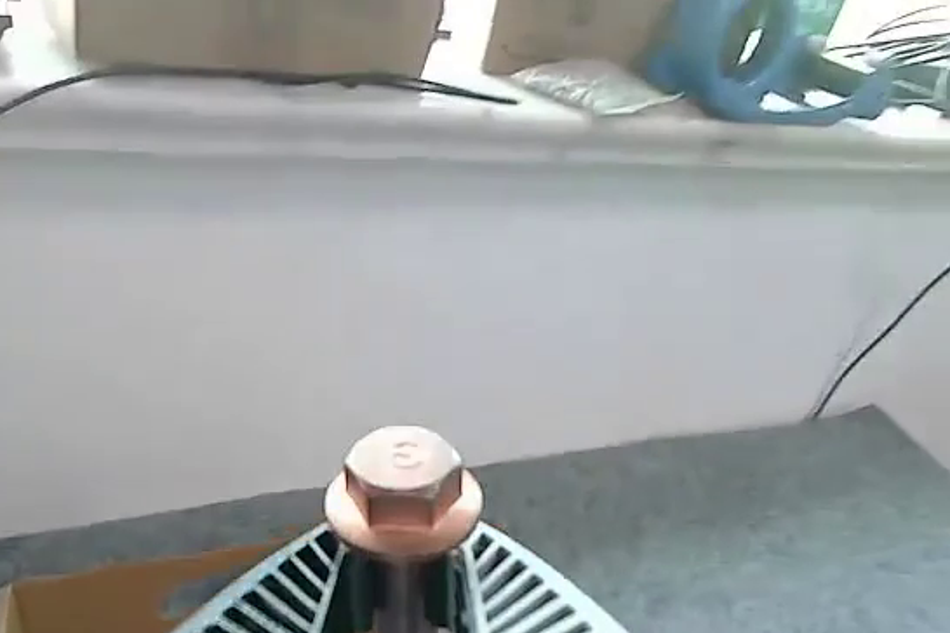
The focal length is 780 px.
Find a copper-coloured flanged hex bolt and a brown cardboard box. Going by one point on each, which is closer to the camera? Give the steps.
Copper-coloured flanged hex bolt: at (402, 503), depth ≈ 10.3 cm
Brown cardboard box: at (298, 33), depth ≈ 33.8 cm
Compare the depths: 10.3 < 33.8
Answer: copper-coloured flanged hex bolt
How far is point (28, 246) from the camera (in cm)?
37.9
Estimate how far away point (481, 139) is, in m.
0.388
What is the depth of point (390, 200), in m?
0.428
